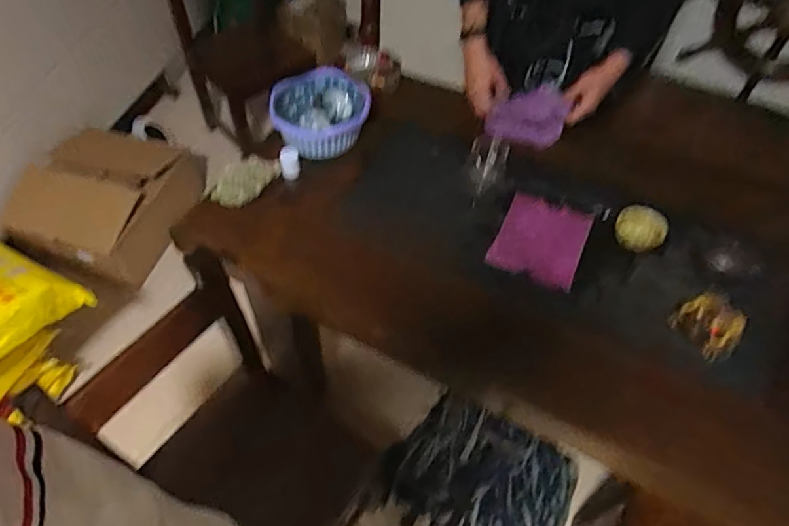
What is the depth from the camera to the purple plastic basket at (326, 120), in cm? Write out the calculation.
Edges: (268, 110), (370, 110)
Actual size parallel to the image plane: about 23.3 cm
Size in the image = 370 - 268 = 102 px
Focal length: about 510 px
Distance from the camera = focal length * actual size / size in the image = 510 * 23.3 / 102 = 116.5 cm
